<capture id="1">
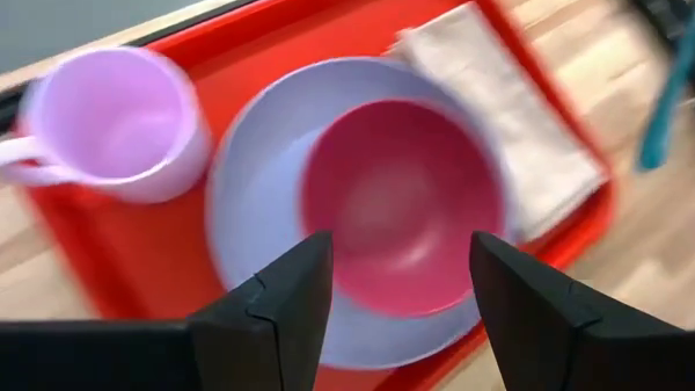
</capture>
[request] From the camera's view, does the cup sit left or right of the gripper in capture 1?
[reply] left
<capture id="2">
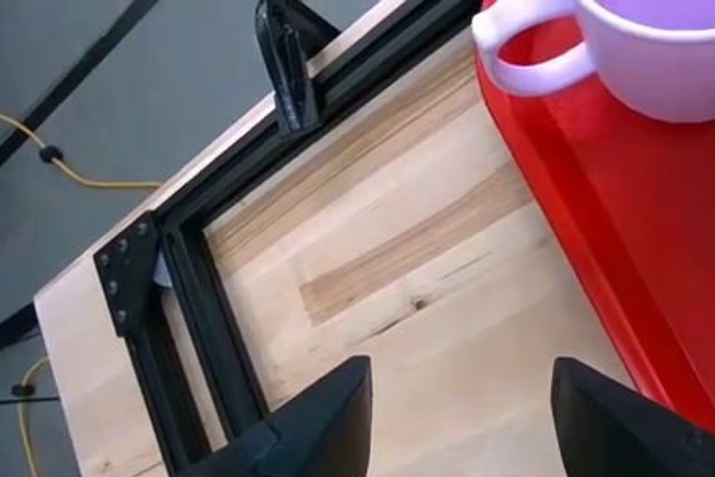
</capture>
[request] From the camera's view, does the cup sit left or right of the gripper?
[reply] right
